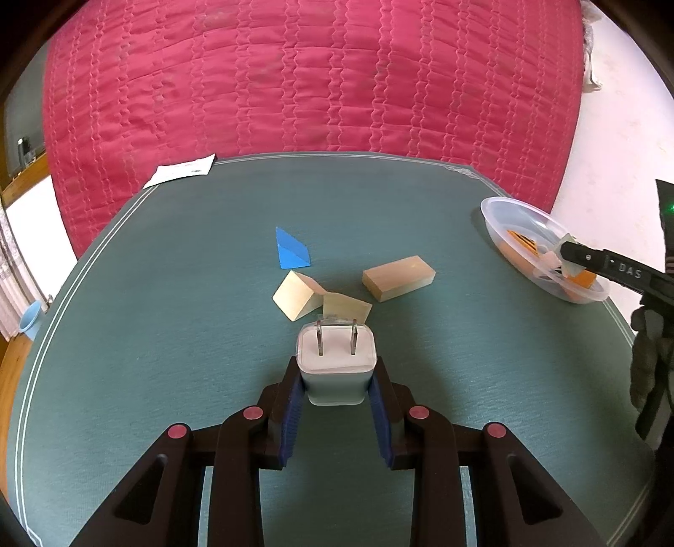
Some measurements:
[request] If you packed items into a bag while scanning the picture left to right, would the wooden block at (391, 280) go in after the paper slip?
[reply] Yes.
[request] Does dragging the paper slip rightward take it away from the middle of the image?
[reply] No.
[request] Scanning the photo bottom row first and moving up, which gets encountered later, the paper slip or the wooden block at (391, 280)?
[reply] The paper slip.
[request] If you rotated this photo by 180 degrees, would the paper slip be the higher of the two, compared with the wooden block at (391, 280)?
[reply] No.
